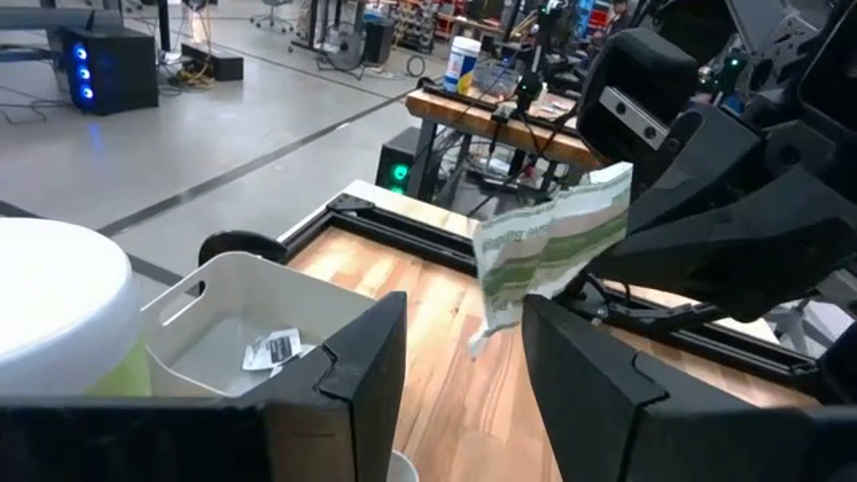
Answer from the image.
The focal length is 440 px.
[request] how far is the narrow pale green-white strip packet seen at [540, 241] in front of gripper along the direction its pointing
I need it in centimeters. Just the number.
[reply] 1.9
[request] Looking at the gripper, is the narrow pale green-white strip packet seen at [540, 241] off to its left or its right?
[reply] right
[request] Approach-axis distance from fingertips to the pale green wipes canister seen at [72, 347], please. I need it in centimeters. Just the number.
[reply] 4.4
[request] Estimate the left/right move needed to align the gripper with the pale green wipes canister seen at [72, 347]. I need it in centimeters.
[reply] left by 14.8
